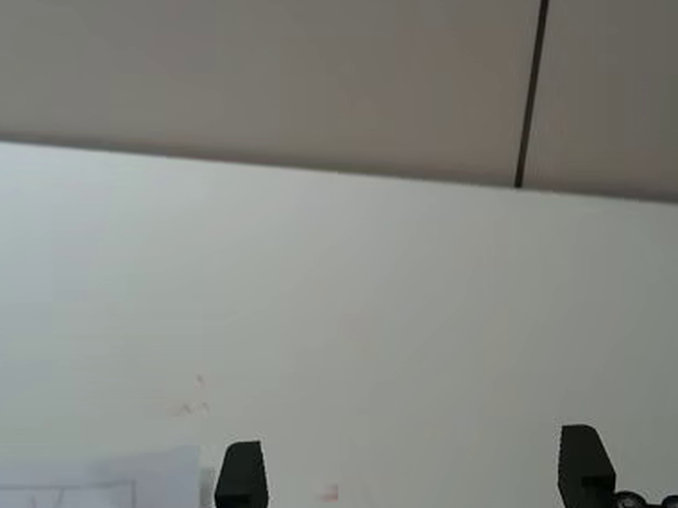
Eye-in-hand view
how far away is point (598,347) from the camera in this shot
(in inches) ~13.6 inches
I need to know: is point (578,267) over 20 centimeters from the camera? yes
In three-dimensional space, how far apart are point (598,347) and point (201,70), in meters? ~0.292 meters
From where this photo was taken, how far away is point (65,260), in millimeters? ~389 millimeters
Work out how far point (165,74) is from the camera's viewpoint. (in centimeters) ~46.0 centimeters
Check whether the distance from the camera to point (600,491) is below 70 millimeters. no
